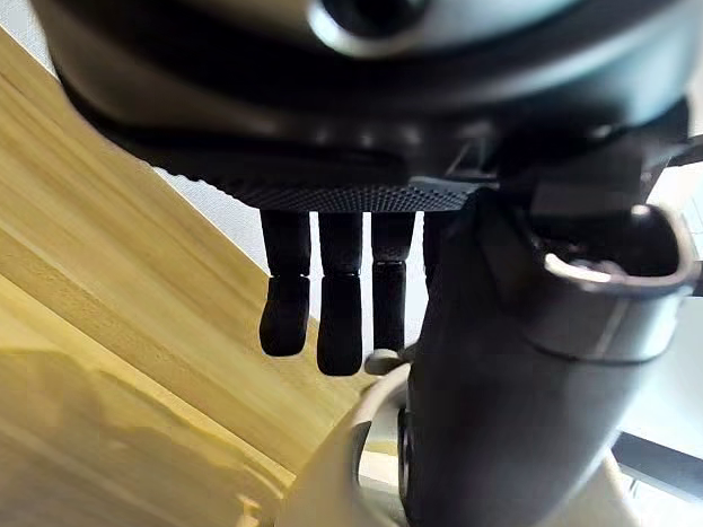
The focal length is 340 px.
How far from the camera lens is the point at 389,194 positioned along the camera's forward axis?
0.07 meters

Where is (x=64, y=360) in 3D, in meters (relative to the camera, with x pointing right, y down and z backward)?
(-0.103, 0.035, -0.123)

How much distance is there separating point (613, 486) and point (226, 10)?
0.10 meters

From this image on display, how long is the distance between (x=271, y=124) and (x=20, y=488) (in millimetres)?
137

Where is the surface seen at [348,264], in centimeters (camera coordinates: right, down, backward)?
(-0.2, 0.1, -13.0)

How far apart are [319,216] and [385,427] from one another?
72 millimetres

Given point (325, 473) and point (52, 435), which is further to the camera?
point (52, 435)

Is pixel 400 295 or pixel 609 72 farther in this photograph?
pixel 400 295

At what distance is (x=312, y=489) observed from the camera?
0.09m

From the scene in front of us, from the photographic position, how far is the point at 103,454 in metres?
0.12

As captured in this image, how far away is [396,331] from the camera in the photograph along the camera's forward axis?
138mm

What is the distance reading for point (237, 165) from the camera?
0.197 feet

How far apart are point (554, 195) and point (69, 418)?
15.9 cm

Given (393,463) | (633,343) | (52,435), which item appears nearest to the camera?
(633,343)

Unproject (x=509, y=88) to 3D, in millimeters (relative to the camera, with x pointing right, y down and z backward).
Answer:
(21, -23, -45)

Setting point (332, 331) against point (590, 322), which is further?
point (332, 331)

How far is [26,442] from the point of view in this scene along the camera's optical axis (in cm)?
10.7

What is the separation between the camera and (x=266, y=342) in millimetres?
130

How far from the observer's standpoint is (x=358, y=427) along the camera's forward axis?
92 millimetres

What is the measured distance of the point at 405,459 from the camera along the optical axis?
0.217 feet

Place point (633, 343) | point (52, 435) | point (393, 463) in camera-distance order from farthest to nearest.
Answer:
point (52, 435), point (393, 463), point (633, 343)
